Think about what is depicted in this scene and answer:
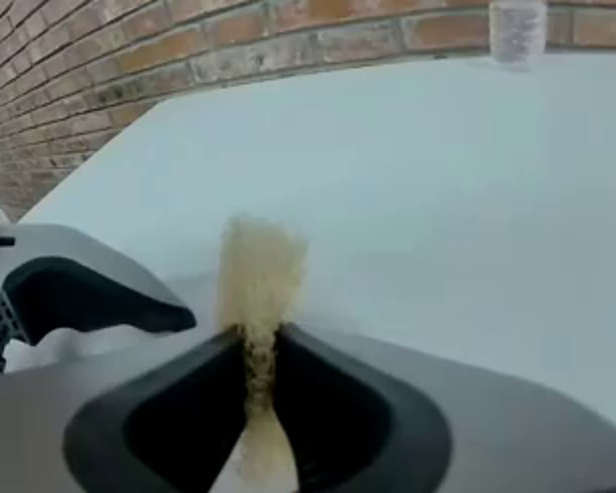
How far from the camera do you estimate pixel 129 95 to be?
542 millimetres

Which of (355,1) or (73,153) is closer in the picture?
(355,1)

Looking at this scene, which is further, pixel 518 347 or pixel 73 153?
pixel 73 153

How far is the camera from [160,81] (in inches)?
19.65

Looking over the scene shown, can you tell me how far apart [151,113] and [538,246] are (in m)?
0.589

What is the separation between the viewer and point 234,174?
0.921 feet

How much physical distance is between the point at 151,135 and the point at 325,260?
0.369m

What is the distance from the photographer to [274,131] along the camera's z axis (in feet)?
1.058

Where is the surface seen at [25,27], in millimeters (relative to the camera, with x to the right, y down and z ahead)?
(-718, -529, 437)

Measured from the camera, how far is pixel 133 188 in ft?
0.998

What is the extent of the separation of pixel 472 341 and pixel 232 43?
0.506 meters

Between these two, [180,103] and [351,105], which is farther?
[180,103]

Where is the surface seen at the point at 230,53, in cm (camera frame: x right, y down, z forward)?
(-12.5, -32.3, 43.0)

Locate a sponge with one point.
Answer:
(264, 258)

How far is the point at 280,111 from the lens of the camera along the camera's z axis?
1.168ft

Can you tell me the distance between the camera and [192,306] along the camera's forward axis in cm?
18.6

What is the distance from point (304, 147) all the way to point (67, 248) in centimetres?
22.5

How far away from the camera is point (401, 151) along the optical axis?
25.1 centimetres
